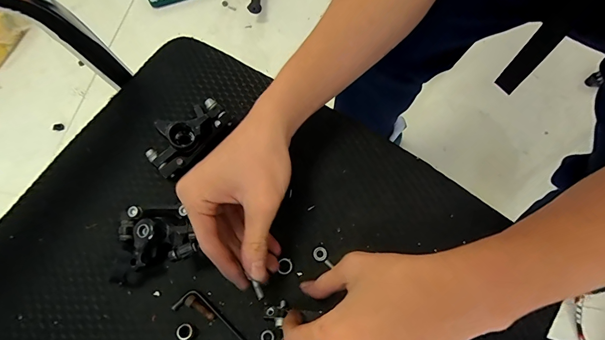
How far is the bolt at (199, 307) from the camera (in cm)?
30.5
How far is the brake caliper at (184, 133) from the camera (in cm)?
34.1
